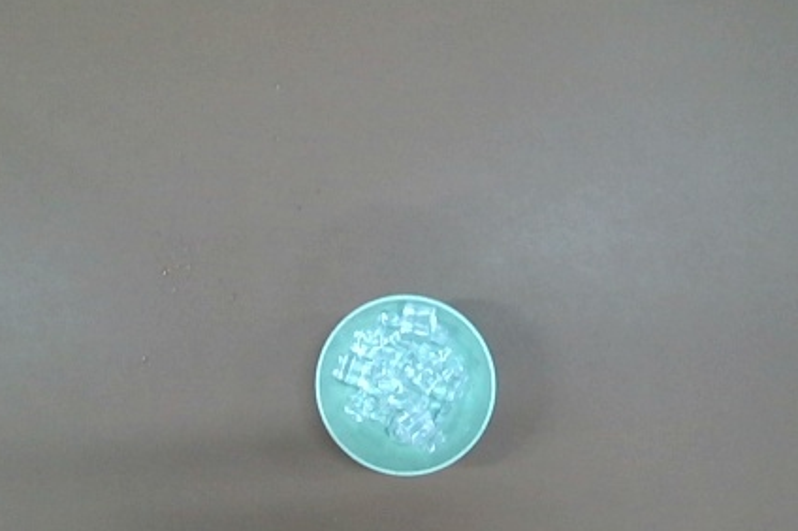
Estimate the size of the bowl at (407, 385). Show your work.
Actual span ≈ 13.6 cm
Edge pixels: (315, 386), (495, 386)
Span in the image = 495 − 315 = 180 px
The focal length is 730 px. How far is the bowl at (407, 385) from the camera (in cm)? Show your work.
Distance = focal length × actual span / span in the image = 730 × 13.6 / 180 = 55.2 cm
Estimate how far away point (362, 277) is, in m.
0.591
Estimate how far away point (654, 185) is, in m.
0.567
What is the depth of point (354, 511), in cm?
60.4
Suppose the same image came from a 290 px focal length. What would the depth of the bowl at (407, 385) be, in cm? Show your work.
Distance = focal length × actual span / span in the image = 290 × 13.6 / 180 = 21.9 cm
